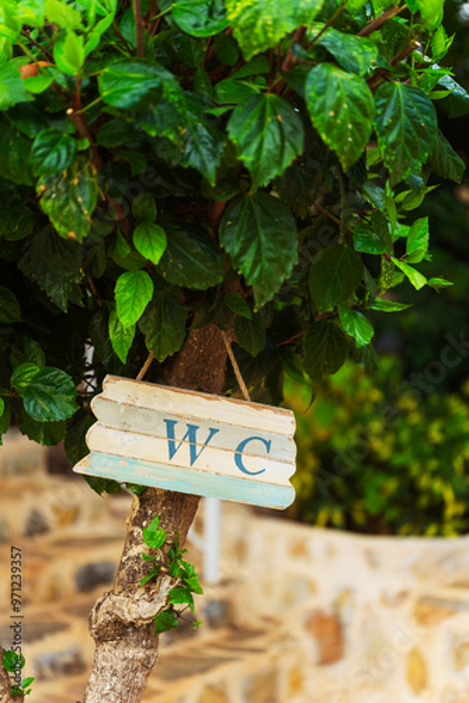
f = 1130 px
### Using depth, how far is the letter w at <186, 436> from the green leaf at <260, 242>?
About 27 cm.

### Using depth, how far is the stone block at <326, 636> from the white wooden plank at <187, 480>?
About 185 cm.

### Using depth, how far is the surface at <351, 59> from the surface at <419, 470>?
About 267 cm.

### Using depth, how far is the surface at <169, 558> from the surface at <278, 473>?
About 16 cm.

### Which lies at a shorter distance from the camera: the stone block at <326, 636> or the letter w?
The letter w is closer.

